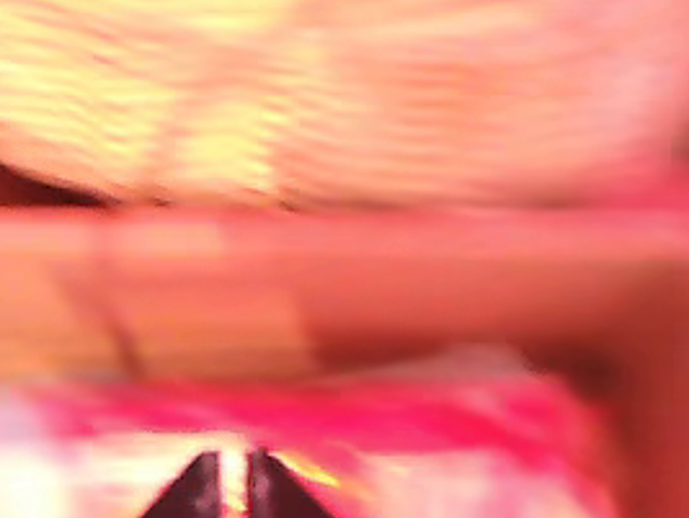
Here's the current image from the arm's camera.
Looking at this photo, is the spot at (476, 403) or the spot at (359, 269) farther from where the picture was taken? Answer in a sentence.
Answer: Of the spot at (476, 403) and the spot at (359, 269), the more remote from the camera is the spot at (476, 403).
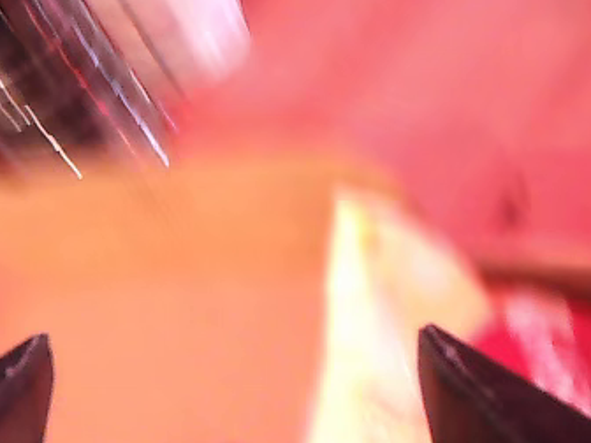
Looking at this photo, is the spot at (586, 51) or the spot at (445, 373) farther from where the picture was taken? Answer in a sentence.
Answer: Of the spot at (586, 51) and the spot at (445, 373), the more remote from the camera is the spot at (586, 51).
